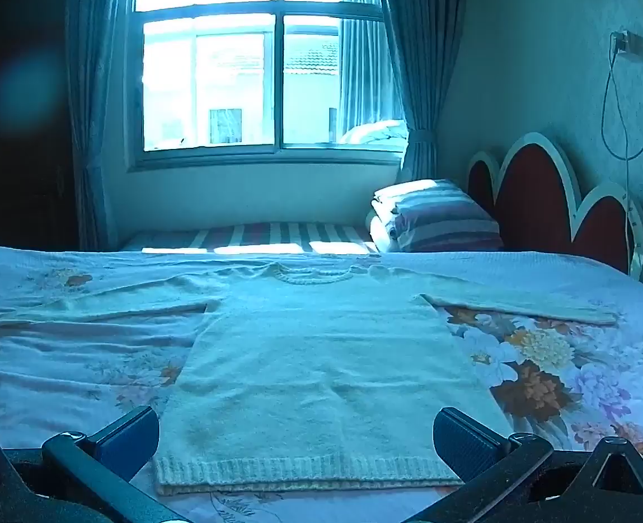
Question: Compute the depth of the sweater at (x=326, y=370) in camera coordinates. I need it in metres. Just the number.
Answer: 0.50

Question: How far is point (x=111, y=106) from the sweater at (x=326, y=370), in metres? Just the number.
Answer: 2.22

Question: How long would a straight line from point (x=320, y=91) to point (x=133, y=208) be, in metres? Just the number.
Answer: 1.28

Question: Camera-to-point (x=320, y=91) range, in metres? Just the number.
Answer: 2.32

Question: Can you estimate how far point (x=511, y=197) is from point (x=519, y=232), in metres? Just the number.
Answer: 0.18

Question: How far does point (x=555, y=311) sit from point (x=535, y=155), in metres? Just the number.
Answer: 1.23

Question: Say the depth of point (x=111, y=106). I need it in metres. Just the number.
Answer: 2.06

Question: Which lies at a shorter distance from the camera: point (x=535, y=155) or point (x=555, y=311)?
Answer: point (x=555, y=311)

